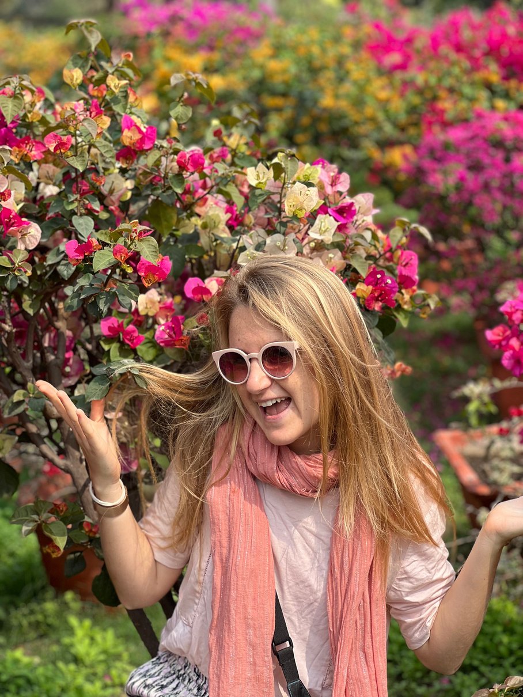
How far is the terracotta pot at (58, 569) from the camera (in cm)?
313.1
